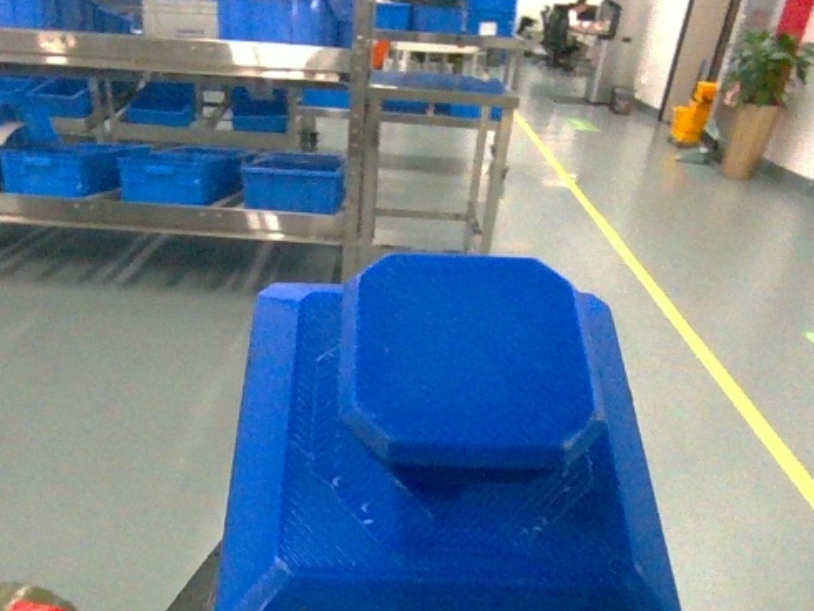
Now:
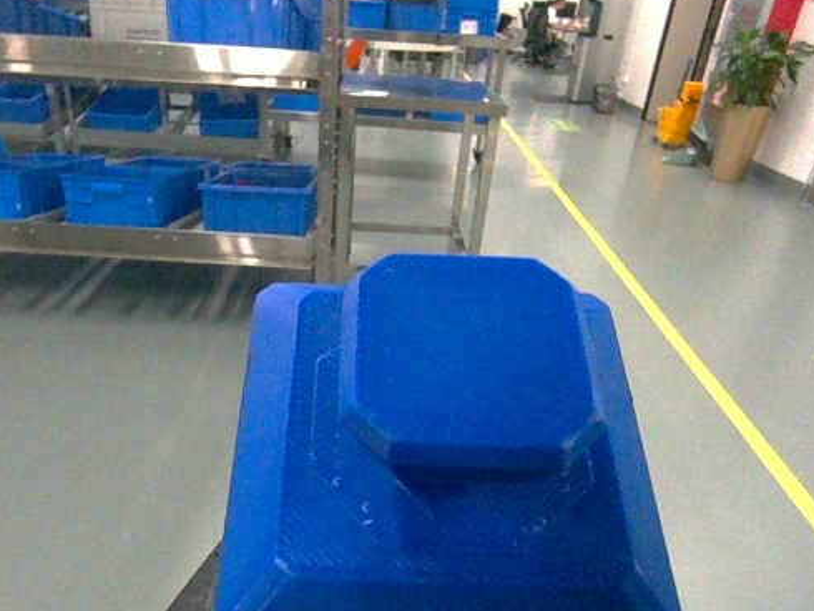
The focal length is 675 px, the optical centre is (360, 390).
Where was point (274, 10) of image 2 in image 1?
[313, 12]
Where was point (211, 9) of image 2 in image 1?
[257, 10]
